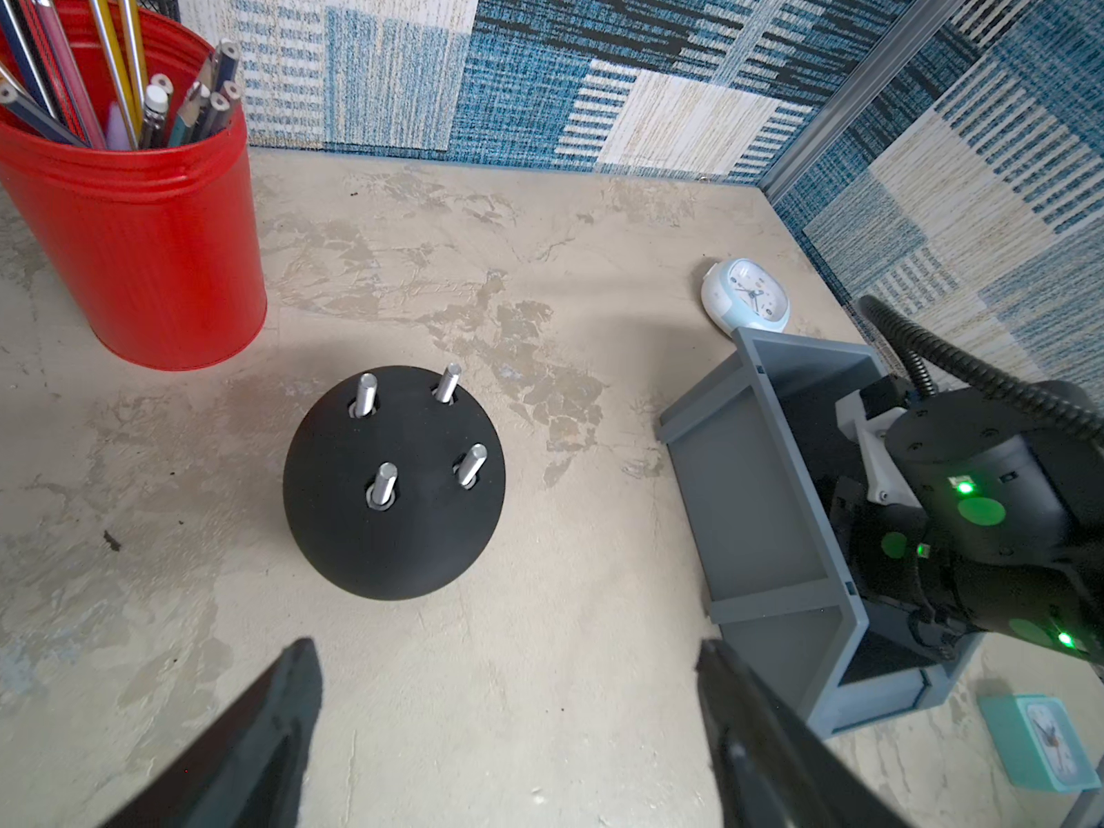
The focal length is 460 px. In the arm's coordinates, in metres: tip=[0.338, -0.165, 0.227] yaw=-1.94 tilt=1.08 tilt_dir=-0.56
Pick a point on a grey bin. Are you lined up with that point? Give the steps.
Grey bin: pixel (749, 432)
Spot straight below the gripper: (392, 701)
Offset right in the image ≈ 0.223 m
Offset up in the image ≈ 0.154 m
Image right, in the arm's axes = (cos(yaw), sin(yaw)) = (cos(-1.94), sin(-1.94)) = (-0.361, -0.933)
Image up, in the arm's axes = (-sin(yaw), cos(yaw)) = (0.933, -0.361)
Move = offset right × image right + offset up × image up = 0.223 × (-0.361, -0.933) + 0.154 × (0.933, -0.361) = (0.063, -0.264) m
Goal = tip + move = (0.338, -0.165) + (0.063, -0.264) = (0.401, -0.429) m
Length of the move = √(0.063² + (-0.264)²) = 0.271 m
Lined up (within 0.02 m)? 0.271 ≥ 0.02, so no
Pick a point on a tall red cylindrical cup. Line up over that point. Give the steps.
Tall red cylindrical cup: pixel (142, 222)
Spot straight below the gripper: (392, 701)
Offset right in the image ≈ -0.151 m
Offset up in the image ≈ 0.173 m
Image right, in the arm's axes = (cos(yaw), sin(yaw)) = (cos(-1.94), sin(-1.94)) = (-0.361, -0.933)
Image up, in the arm's axes = (-sin(yaw), cos(yaw)) = (0.933, -0.361)
Move = offset right × image right + offset up × image up = -0.151 × (-0.361, -0.933) + 0.173 × (0.933, -0.361) = (0.216, 0.078) m
Goal = tip + move = (0.338, -0.165) + (0.216, 0.078) = (0.554, -0.087) m
Length of the move = √(0.216² + 0.078²) = 0.230 m
Lined up already (within 0.02 m)? 0.230 ≥ 0.02, so no
